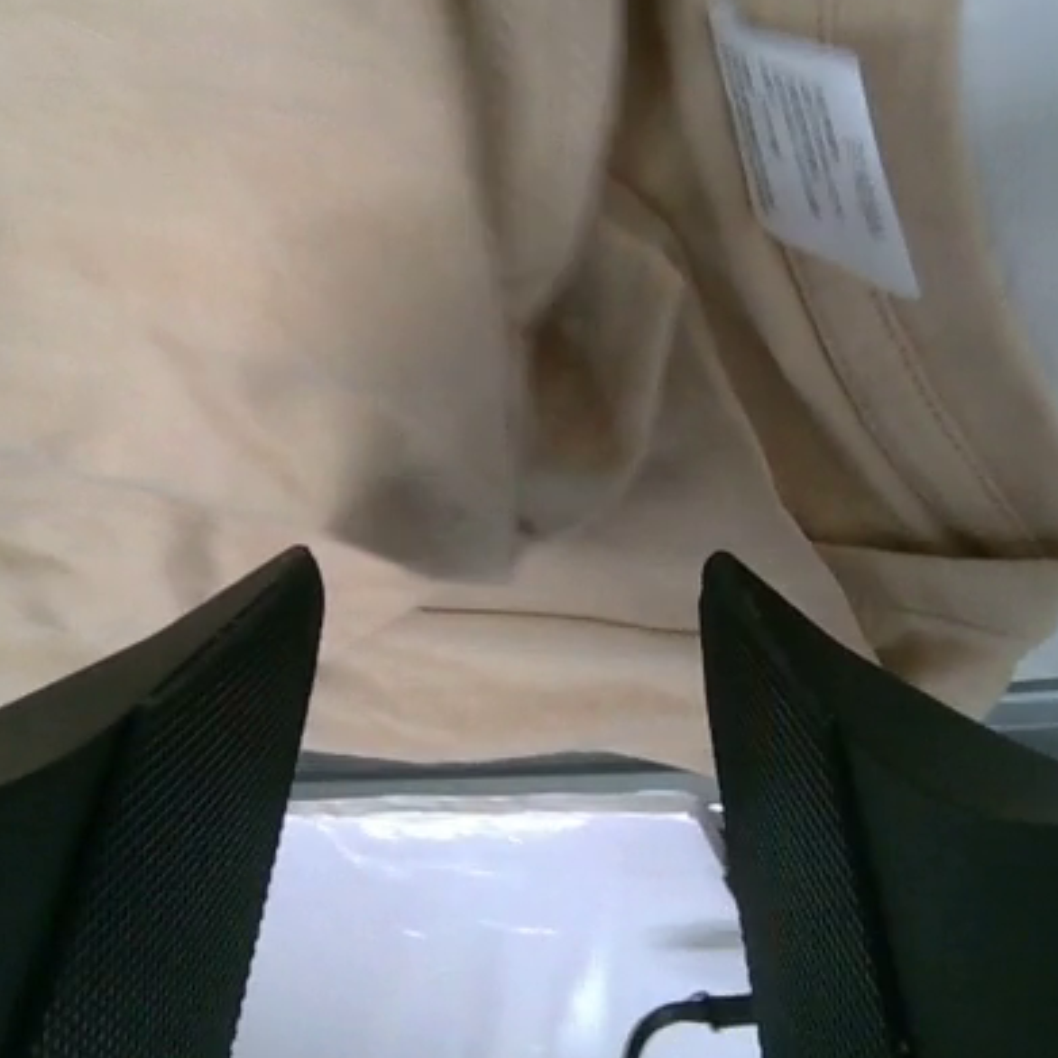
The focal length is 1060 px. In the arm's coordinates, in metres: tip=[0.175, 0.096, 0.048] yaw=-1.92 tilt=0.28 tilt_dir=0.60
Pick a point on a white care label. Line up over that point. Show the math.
White care label: pixel (810, 142)
Where the gripper would land: (536, 489)
Gap right in the image: about 0.032 m
Gap up in the image: about 0.059 m
Image right, in the arm's axes = (cos(yaw), sin(yaw)) = (cos(-1.92), sin(-1.92)) = (-0.342, -0.940)
Image up, in the arm's axes = (-sin(yaw), cos(yaw)) = (0.940, -0.342)
Move = gap right * image right + gap up * image up = 0.032 * (-0.342, -0.940) + 0.059 * (0.940, -0.342) = (0.045, -0.050) m
Target = tip + move = (0.175, 0.096) + (0.045, -0.050) = (0.220, 0.046) m
Length of the move = sqrt(0.045^2 + (-0.050)^2) = 0.067 m
Lined up already (within 0.02 m)? 0.067 >= 0.02, so no
